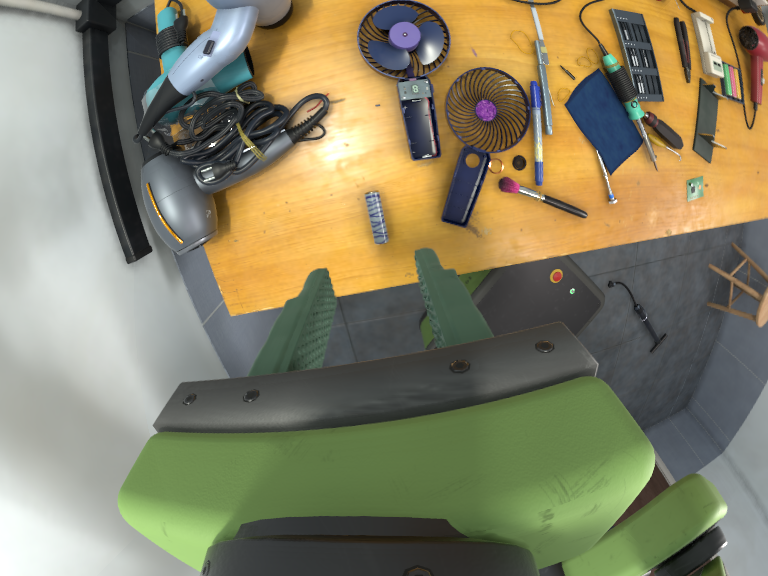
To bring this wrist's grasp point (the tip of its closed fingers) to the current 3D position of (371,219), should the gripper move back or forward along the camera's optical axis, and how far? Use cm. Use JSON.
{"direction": "forward", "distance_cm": 19.3}

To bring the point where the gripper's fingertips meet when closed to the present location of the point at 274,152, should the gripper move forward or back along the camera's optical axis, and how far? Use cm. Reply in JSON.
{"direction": "forward", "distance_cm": 14.3}

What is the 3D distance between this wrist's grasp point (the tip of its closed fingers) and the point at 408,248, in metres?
0.233

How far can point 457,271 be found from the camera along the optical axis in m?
0.425

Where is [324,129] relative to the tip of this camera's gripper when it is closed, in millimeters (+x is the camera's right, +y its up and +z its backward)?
(-64, 178, -150)

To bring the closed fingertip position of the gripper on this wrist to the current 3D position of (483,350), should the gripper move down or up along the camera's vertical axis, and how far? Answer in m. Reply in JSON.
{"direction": "down", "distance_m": 0.021}

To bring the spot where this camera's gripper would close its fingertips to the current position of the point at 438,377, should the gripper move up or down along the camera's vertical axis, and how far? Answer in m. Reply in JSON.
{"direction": "down", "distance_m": 0.025}

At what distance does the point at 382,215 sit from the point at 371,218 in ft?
0.045

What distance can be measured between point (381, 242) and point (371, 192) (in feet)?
0.205

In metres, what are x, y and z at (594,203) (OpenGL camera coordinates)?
(0.307, 0.123, -0.383)

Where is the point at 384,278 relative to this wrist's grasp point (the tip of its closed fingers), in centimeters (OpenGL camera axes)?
(0.6, 0.7, -24.2)

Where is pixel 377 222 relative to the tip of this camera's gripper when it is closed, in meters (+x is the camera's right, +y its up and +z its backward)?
(-0.002, 0.072, -0.192)

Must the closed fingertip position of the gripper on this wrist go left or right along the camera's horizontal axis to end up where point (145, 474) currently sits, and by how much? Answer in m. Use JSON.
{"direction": "left", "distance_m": 0.046}

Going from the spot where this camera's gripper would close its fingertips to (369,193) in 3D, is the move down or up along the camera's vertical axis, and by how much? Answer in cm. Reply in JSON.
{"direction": "up", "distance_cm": 10.5}

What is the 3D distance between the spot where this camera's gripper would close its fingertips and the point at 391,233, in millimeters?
226

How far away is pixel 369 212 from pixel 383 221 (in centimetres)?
2.0

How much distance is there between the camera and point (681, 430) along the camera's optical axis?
1.615 m

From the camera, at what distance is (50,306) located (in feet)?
0.787

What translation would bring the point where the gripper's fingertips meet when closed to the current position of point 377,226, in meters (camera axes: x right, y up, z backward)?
(-0.002, 0.068, -0.194)

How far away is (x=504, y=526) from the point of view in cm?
3.5
